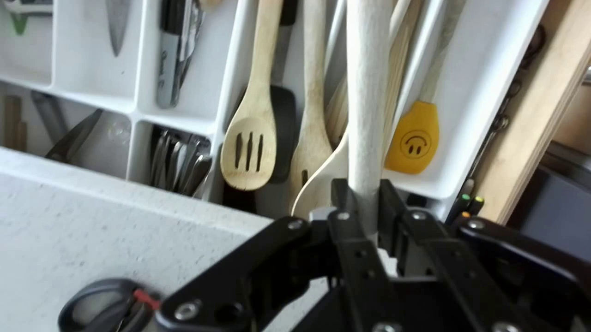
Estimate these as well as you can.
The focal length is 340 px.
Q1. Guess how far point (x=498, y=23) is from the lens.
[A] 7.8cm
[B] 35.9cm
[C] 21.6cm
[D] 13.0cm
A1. B

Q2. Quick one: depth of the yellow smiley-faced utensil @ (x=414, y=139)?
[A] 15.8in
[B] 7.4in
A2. A

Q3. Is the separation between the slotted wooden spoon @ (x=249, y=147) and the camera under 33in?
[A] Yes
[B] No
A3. A

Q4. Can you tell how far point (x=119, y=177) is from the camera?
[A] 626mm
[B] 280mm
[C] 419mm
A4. C

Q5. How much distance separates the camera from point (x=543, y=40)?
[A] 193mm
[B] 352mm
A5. B

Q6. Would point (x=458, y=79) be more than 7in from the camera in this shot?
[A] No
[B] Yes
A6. B

